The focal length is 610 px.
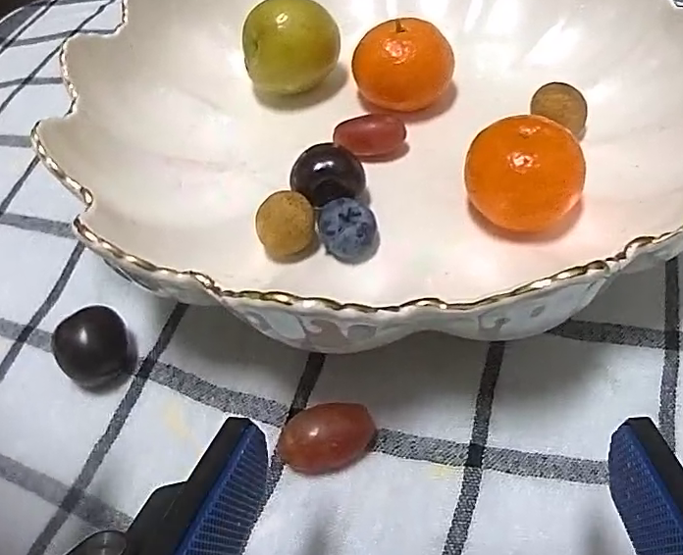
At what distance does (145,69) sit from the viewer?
266mm

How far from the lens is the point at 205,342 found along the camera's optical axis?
215 mm

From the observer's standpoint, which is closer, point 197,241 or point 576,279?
point 576,279

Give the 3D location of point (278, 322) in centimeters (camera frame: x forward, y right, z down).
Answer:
(14.4, -1.5, 1.1)

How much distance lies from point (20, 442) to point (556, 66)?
294 millimetres

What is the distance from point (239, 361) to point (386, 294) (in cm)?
5.6

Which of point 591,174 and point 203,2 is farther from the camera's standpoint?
point 203,2

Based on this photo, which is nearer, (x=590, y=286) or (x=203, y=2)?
(x=590, y=286)

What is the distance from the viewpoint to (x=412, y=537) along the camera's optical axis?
6.46 inches

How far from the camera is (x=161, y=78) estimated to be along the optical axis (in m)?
0.273

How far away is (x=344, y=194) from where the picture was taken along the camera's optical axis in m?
0.224

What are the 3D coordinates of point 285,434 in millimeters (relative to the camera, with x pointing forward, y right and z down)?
(179, -18, 47)

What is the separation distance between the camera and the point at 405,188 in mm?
244

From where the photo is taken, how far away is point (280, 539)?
0.168 m

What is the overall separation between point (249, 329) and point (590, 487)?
0.418ft

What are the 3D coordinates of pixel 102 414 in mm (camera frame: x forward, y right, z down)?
(200, -86, 48)

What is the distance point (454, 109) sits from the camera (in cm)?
27.2

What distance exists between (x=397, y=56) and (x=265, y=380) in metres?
0.148

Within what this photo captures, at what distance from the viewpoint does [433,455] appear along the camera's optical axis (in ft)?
0.590

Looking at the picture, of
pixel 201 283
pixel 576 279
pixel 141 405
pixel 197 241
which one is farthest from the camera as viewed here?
pixel 197 241

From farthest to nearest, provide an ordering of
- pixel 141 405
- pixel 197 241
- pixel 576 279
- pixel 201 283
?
1. pixel 197 241
2. pixel 141 405
3. pixel 201 283
4. pixel 576 279

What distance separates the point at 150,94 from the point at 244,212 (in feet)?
0.265

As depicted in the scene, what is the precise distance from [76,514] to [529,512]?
0.145 m
